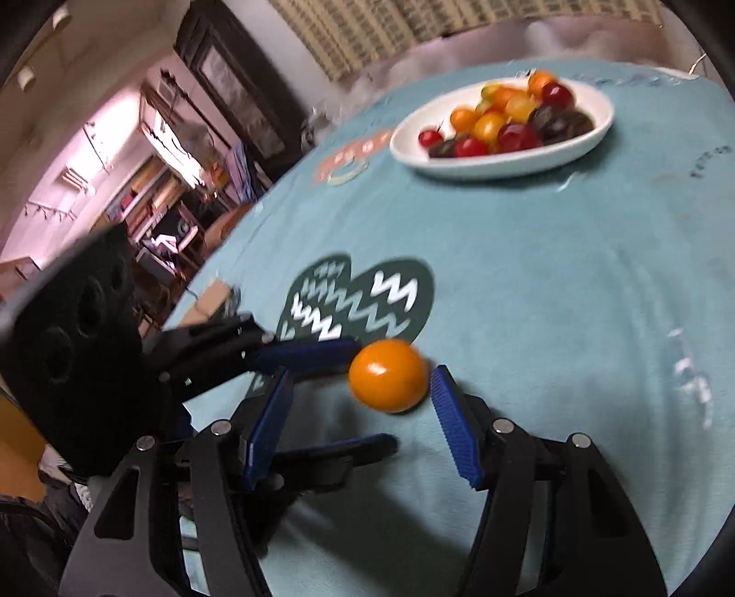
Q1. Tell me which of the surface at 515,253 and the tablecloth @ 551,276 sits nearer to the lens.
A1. Between the surface at 515,253 and the tablecloth @ 551,276, the lens is nearest to the tablecloth @ 551,276.

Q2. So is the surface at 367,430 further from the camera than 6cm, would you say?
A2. Yes.

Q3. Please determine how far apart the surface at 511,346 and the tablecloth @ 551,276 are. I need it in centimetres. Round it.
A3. The 3D distance between the surface at 511,346 and the tablecloth @ 551,276 comes to 5cm.

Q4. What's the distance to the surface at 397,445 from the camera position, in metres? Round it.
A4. In this image, the depth of the surface at 397,445 is roughly 0.13m.

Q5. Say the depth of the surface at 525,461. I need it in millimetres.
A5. The distance between the lens and the surface at 525,461 is 56mm.

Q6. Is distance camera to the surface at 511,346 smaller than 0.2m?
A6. Yes.

